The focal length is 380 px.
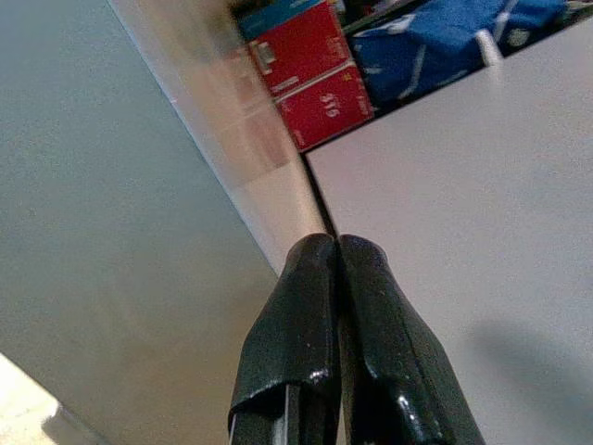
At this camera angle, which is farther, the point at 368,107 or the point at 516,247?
the point at 368,107

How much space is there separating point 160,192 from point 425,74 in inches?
25.60

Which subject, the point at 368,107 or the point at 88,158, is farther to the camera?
the point at 368,107

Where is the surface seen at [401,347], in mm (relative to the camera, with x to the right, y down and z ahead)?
(16, 20, 60)

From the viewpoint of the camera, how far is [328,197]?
46.7cm

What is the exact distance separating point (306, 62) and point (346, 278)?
63.4cm

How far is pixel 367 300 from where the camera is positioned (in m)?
0.067

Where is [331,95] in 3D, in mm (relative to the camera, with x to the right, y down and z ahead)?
(56, -221, 664)

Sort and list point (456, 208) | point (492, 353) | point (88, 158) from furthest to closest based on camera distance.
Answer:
point (456, 208)
point (492, 353)
point (88, 158)

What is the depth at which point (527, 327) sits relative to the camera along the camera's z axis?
0.206m

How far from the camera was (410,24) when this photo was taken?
629 millimetres

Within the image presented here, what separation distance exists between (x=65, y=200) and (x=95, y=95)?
0.114 ft

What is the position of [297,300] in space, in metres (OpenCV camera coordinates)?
(0.000, 0.014, 0.067)

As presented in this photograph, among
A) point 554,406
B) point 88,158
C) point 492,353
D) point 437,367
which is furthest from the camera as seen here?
point 492,353

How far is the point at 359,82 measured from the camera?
0.661 meters

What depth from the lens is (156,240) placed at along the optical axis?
0.121 m

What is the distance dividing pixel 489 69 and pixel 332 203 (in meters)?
0.389

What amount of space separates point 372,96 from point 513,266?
527 millimetres

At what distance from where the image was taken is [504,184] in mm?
328

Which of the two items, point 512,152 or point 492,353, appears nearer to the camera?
point 492,353

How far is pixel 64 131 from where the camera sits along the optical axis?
10.7 cm

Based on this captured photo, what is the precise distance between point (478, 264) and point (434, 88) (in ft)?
1.642

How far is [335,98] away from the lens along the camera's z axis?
0.667 metres
